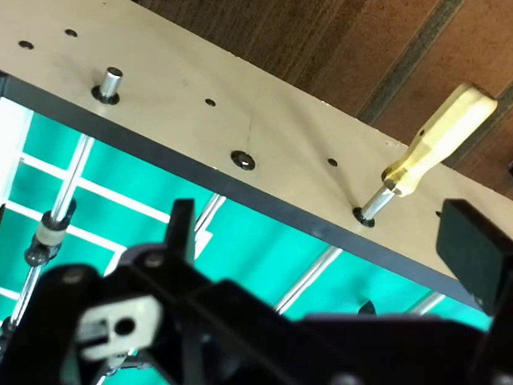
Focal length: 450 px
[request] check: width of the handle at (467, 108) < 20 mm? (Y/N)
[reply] N.
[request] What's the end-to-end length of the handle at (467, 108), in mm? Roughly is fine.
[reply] Approximately 117 mm.
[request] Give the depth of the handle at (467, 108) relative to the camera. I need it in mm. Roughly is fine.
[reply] Approximately 390 mm.
